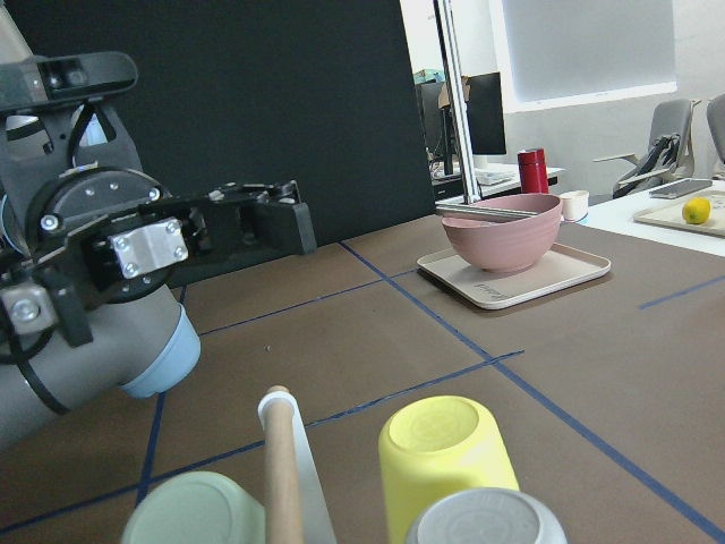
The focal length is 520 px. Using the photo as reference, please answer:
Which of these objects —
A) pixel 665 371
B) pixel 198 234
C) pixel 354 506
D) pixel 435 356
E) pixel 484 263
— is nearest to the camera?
pixel 198 234

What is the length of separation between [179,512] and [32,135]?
208 mm

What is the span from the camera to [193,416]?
64.2 cm

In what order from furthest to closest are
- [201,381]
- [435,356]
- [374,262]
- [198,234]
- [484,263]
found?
[374,262]
[484,263]
[201,381]
[435,356]
[198,234]

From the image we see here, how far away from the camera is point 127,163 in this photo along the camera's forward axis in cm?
30.7

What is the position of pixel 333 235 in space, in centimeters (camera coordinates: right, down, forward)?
(-8.0, -9.2, 137.6)

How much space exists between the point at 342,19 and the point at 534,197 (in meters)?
0.694

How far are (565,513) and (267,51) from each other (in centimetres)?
116.7

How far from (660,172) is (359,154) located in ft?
5.343

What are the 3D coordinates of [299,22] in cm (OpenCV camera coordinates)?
(-15.3, -59.1, 124.6)

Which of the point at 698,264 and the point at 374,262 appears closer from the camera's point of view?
the point at 698,264

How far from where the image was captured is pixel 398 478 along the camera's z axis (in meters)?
0.242

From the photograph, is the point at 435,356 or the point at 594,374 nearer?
the point at 594,374

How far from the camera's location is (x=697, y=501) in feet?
1.197

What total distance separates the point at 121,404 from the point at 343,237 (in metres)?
0.771

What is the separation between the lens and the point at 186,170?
1244 mm

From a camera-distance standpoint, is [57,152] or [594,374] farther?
[594,374]

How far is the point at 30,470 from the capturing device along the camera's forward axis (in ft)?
1.980

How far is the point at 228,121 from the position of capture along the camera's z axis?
1248mm

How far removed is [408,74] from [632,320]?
0.950m

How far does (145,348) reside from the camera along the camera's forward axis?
14.09 inches

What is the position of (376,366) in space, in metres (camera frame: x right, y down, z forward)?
(0.016, 0.121, 0.660)

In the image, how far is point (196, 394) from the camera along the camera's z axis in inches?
27.47
